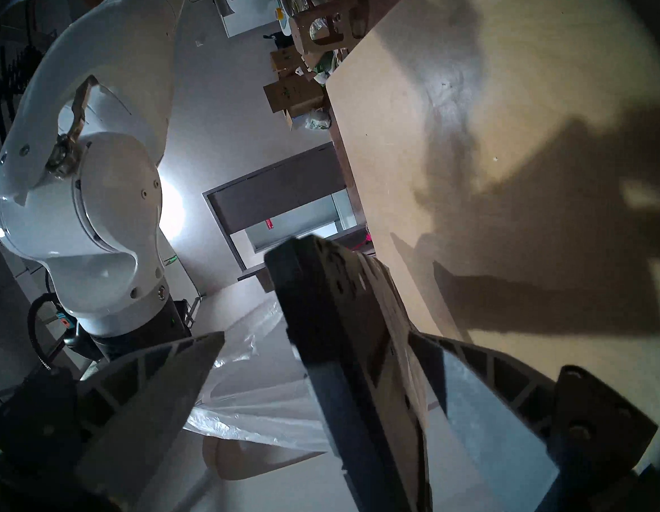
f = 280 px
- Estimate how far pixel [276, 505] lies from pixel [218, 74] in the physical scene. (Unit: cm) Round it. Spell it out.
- Four hundred fifty-five centimetres
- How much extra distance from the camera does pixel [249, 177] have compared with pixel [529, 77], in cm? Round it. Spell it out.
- Three hundred eighty-three centimetres
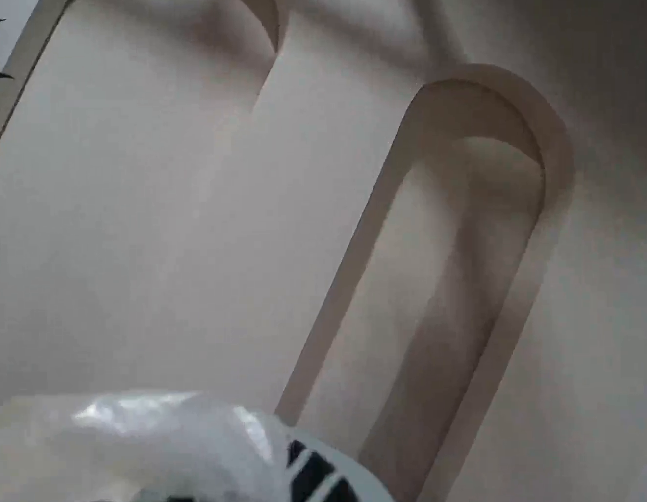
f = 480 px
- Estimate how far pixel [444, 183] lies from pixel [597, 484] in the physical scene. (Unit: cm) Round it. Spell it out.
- One hundred forty-seven centimetres
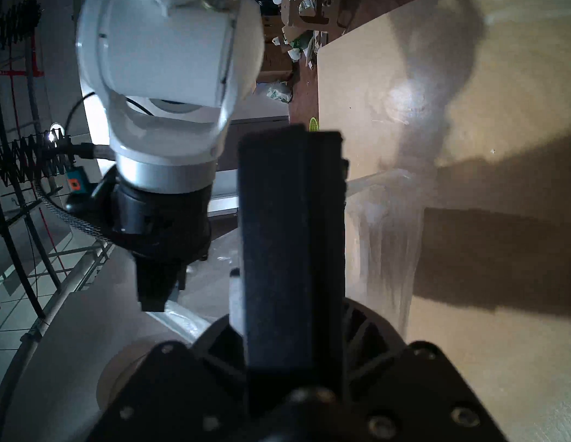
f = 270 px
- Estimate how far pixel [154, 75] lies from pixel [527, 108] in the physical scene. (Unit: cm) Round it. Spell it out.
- Twenty-seven centimetres
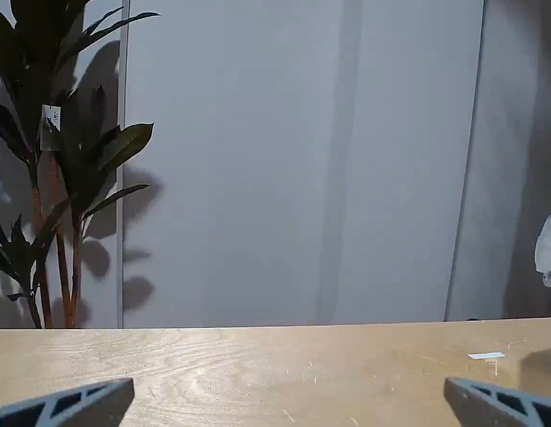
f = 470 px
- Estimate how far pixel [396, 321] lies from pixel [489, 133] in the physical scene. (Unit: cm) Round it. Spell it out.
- Ninety-three centimetres
